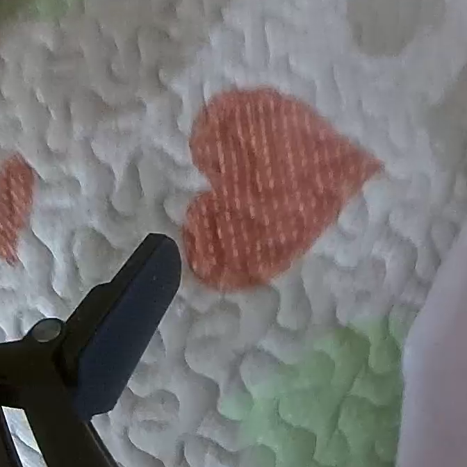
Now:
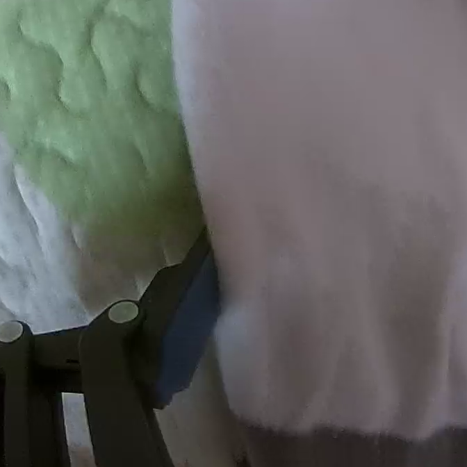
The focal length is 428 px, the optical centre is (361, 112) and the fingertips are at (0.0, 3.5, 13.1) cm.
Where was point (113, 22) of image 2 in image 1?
[355, 404]
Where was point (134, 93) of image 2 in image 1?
[370, 455]
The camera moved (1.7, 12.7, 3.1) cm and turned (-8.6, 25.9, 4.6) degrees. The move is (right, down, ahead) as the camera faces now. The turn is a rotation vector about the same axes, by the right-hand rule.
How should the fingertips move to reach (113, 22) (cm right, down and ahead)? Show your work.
In image 1: (355, 404)
Lens distortion: too large to triangulate
Depth by eye ≈ 11.4 cm
Right of the camera ≈ -7.7 cm
Down from the camera ≈ -2.8 cm
From the fingertips = (right, down, depth) - fingertips = (-7.7, -2.8, 11.4) - (0.0, 3.5, 13.1) = (-7.7, -6.3, -1.7) cm
Is that point where the fingertips would close? no
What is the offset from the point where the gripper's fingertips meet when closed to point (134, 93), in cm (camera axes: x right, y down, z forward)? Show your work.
In image 1: (370, 455)
Lens distortion: too large to triangulate
Depth by eye ≈ 11.2 cm
Right of the camera ≈ -6.6 cm
Down from the camera ≈ -0.5 cm
From the fingertips = (right, down, depth) - fingertips = (-6.6, -0.5, 11.2) - (0.0, 3.5, 13.1) = (-6.6, -4.0, -1.9) cm
Is that point where the fingertips would close? no
